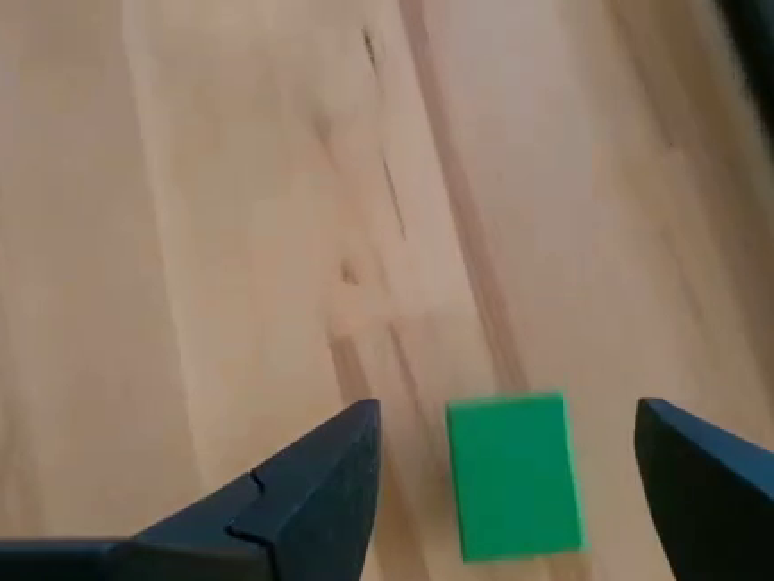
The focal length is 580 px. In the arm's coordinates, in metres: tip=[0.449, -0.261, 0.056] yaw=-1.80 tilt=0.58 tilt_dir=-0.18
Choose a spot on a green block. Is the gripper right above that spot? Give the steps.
Green block: pixel (510, 444)
Where the gripper would land: (506, 429)
Error right in the picture ≈ 0.001 m
Error up in the picture ≈ -0.004 m
Picture right, in the arm's axes = (cos(yaw), sin(yaw)) = (cos(-1.80), sin(-1.80)) = (-0.227, -0.974)
Picture up, in the arm's axes = (-sin(yaw), cos(yaw)) = (0.974, -0.227)
Move = error right × picture right + error up × picture up = 0.001 × (-0.227, -0.974) + (-0.004) × (0.974, -0.227) = (-0.004, 0.000) m
Goal = tip + move = (0.449, -0.261) + (-0.004, 0.000) = (0.445, -0.261) m
Length of the move = √((-0.004)² + 0.000²) = 0.004 m
Lined up (within 0.02 m)? 0.004 < 0.02, so yes
